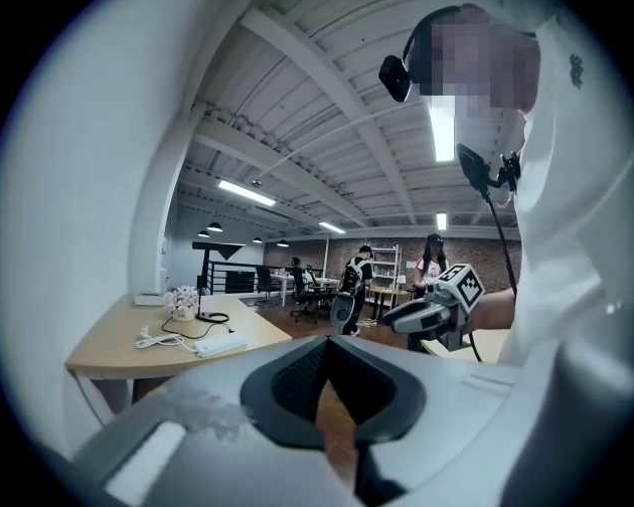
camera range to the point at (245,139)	5.9 ft.
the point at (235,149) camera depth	5.7 ft.
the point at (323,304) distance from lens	12.0 ft.
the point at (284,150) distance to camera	7.2 ft.
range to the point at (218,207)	14.7 ft.
